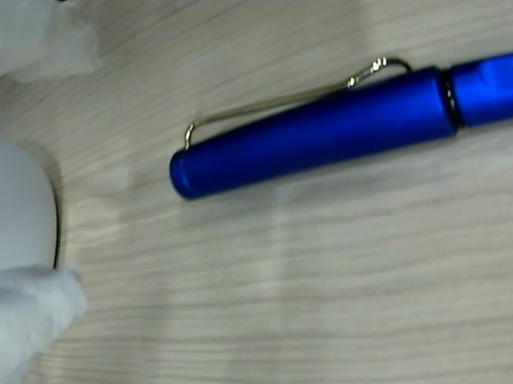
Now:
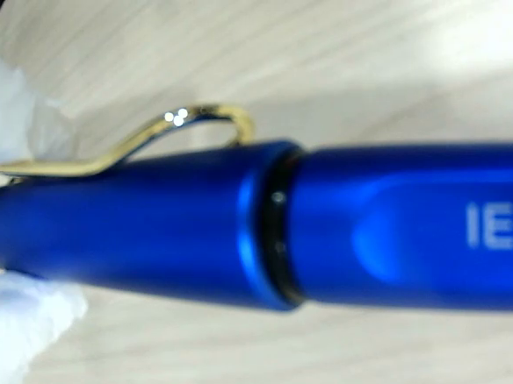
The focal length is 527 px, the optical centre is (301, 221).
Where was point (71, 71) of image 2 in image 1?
[202, 25]
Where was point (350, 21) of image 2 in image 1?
[439, 28]
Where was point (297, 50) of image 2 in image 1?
[403, 40]
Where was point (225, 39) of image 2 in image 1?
[350, 24]
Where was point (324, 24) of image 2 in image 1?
[422, 27]
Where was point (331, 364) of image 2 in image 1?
[412, 233]
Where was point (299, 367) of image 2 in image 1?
[390, 235]
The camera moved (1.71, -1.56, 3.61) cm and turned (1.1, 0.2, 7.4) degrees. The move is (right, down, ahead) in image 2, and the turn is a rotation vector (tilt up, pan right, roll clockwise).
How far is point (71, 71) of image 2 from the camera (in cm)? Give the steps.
In image 1: (202, 25)
Lens distortion: too large to triangulate
Estimated depth ≈ 10.6 cm
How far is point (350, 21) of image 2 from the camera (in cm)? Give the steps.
In image 1: (439, 28)
Lens distortion: too large to triangulate
Estimated depth ≈ 6.5 cm
